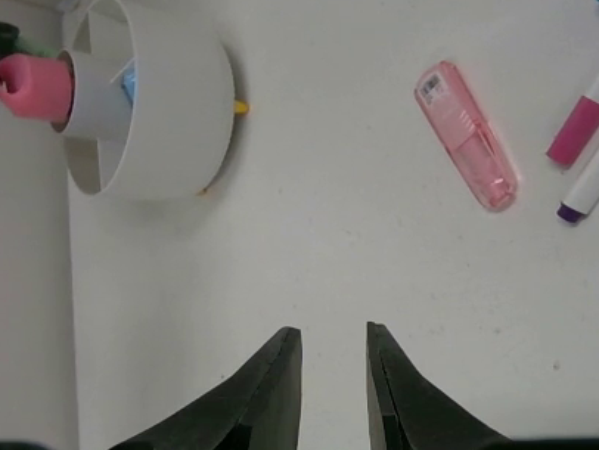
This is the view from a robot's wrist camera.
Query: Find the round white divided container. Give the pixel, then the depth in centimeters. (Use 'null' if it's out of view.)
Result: (167, 98), 43 cm
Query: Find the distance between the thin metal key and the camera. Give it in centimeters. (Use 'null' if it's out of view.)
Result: null
